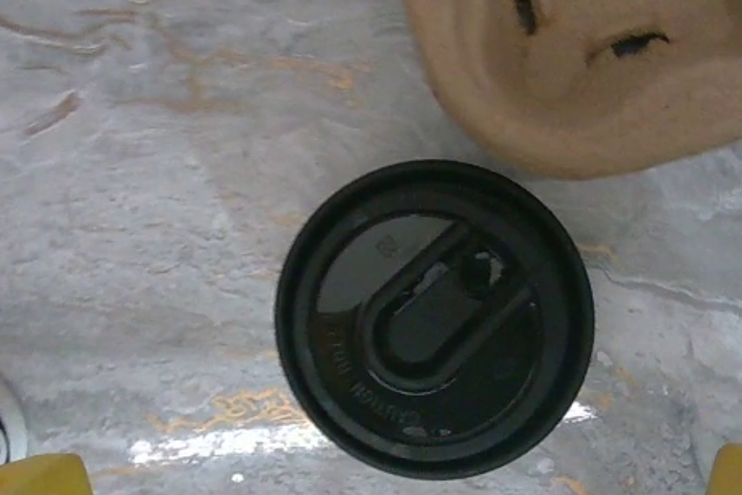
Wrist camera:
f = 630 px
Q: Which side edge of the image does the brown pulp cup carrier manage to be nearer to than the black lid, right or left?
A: Right.
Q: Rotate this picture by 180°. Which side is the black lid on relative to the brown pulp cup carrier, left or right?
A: Right.
